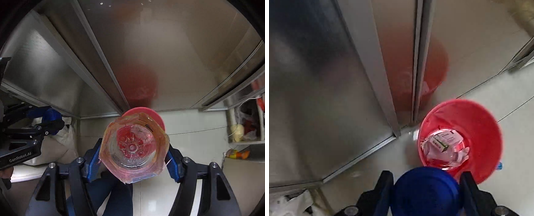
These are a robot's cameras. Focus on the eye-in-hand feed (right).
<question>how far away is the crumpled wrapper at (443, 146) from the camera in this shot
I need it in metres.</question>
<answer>0.607 metres.</answer>
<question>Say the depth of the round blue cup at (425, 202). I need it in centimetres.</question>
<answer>9.5 centimetres.</answer>
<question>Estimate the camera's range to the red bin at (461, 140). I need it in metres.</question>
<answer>0.628 metres.</answer>
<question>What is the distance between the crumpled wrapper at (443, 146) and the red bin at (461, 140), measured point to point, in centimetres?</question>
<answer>7.6 centimetres.</answer>
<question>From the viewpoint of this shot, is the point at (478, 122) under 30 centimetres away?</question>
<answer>No.</answer>
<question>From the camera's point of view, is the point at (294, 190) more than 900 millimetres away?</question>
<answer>No.</answer>
